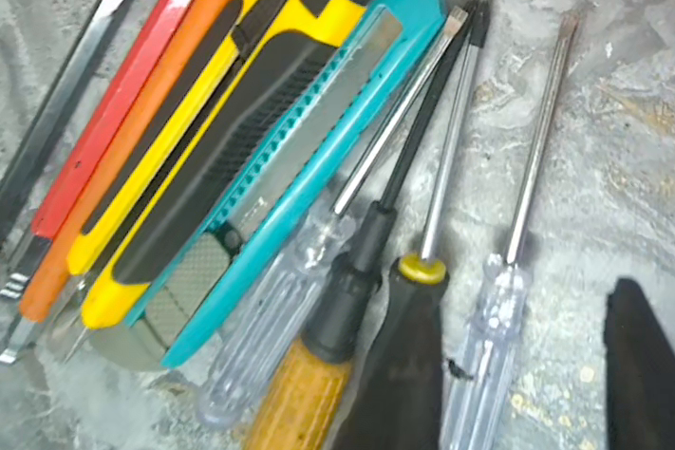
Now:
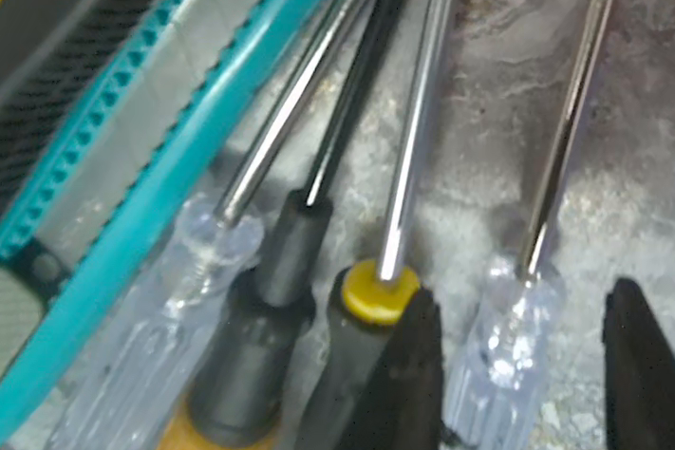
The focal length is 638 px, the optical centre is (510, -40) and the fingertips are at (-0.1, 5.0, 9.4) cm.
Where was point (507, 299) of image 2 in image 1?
[496, 275]
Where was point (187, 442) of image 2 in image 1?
[300, 355]
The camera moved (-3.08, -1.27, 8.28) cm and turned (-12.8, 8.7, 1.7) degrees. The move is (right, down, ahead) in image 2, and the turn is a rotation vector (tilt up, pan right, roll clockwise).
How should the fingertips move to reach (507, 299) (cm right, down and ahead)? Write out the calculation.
Same point in image 1: (496, 275)
Lens distortion: small
Without the rotation = (496, 275) rotated by (12.8, -8.7, -1.7) degrees = (409, 117)
Parallax in y = 117 − 299 = -182 px
Pixels from centre = 117 − (-40) = 157 px
Depth = (focal length × move down − pixels from centre × move ahead) / parallax = (638 × (-1.27) − 157 × 8.28) / (-182) = (-810.26 − 1299.96) / (-182) = -2110.22 / (-182) = 11.6 cm
Right of the camera ≈ -0.1 cm
Down from the camera ≈ 5.8 cm
Offset = (right, down, depth) − fingertips = (-0.1, 5.8, 11.6) − (-0.1, 5.0, 9.4) = (0.0, 0.8, 2.2) cm
Would closing now pinch that exact spot? no
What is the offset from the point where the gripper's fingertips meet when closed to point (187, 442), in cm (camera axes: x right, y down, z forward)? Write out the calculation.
Same point in image 1: (300, 355)
Lens distortion: small
Without the rotation = (300, 355) rotated by (12.8, -8.7, -1.7) degrees = (225, 202)
Parallax in y = 202 − 442 = -240 px
Pixels from centre = 202 − (-40) = 242 px
Depth = (focal length × move down − pixels from centre × move ahead) / parallax = (638 × (-1.27) − 242 × 8.28) / (-240) = (-810.26 − 2003.76) / (-240) = -2814.02 / (-240) = 11.7 cm
Right of the camera ≈ -5.9 cm
Down from the camera ≈ 8.3 cm
Offset = (right, down, depth) − fingertips = (-5.9, 8.3, 11.7) − (-0.1, 5.0, 9.4) = (-5.8, 3.3, 2.3) cm
Would closing now pinch that exact spot? no
